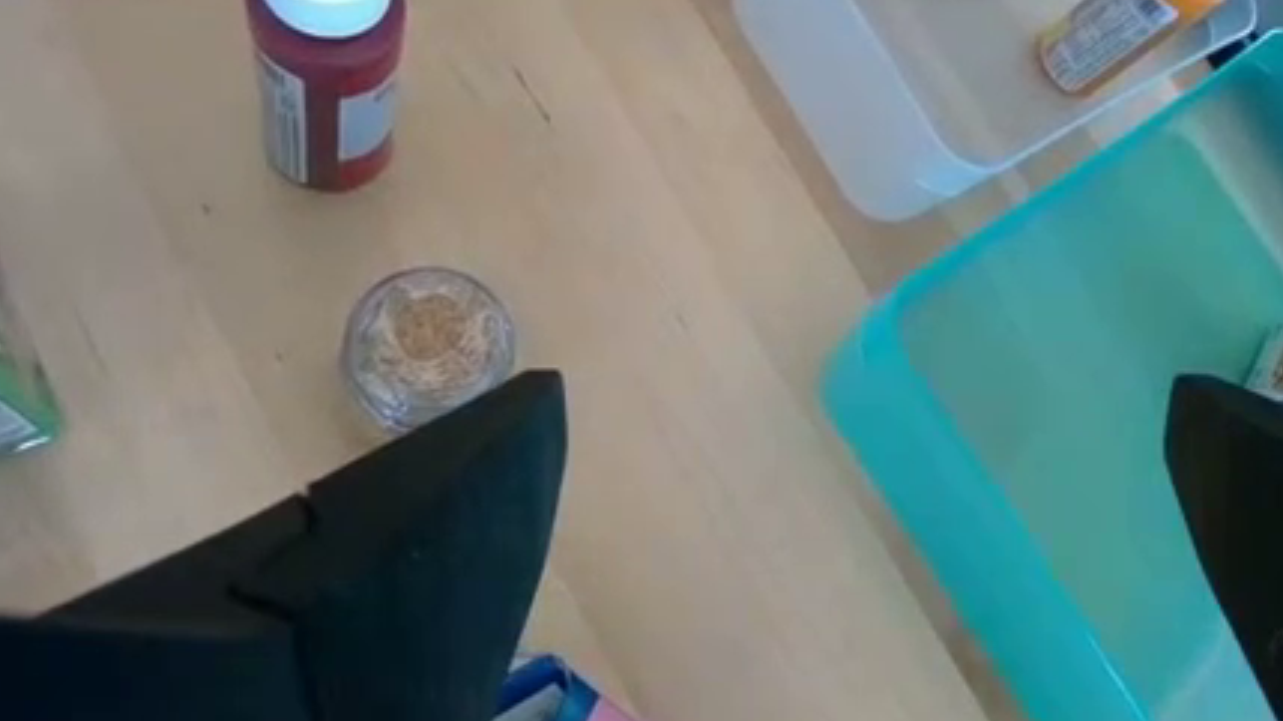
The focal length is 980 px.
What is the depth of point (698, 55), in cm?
35.7
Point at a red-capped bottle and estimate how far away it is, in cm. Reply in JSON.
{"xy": [324, 34], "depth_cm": 21.7}
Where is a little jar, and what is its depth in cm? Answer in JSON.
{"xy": [432, 345], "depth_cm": 22.7}
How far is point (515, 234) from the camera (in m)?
0.306
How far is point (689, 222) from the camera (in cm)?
33.2
